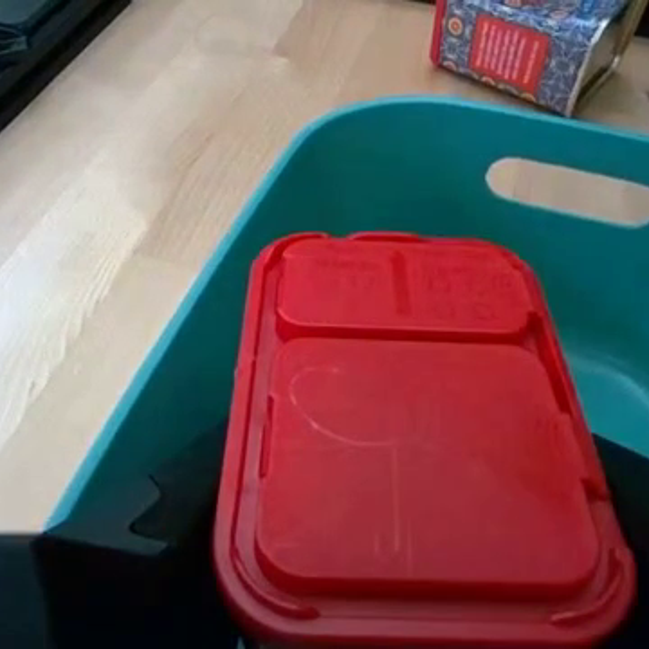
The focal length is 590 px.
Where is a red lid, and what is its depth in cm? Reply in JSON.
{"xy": [417, 433], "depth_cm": 7.3}
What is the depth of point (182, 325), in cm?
11.6
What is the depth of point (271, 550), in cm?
6.3
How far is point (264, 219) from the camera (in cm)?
13.9
